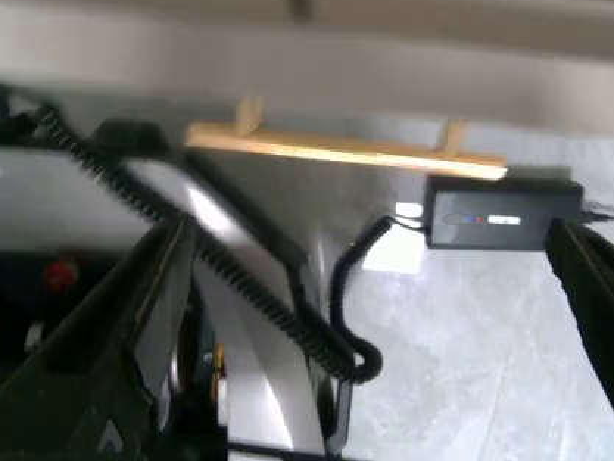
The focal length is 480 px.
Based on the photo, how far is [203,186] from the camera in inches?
17.35

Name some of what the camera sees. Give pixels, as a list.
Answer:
- black adapter (504,220)

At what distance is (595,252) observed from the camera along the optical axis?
3.97 inches

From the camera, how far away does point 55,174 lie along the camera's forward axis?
0.44 m

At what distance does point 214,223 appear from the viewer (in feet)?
1.46

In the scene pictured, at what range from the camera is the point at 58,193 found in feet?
1.45

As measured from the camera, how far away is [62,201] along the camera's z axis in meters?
0.45

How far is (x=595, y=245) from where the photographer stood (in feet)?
0.34
